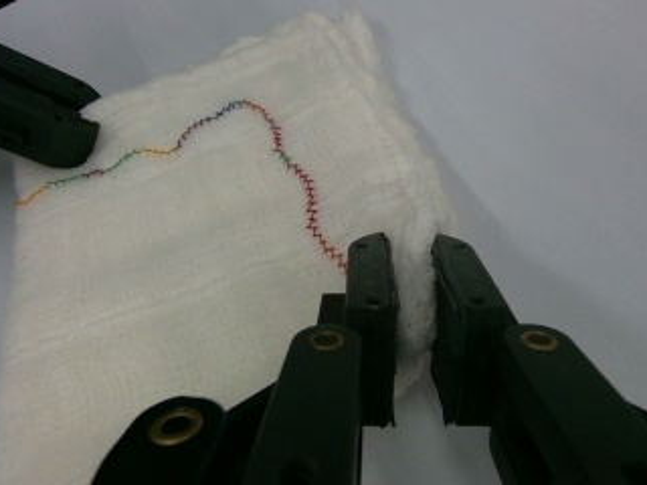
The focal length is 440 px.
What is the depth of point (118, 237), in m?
0.139
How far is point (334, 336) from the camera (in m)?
0.069
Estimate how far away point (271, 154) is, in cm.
14.5
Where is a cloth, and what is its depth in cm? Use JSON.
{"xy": [257, 162], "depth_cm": 14.5}
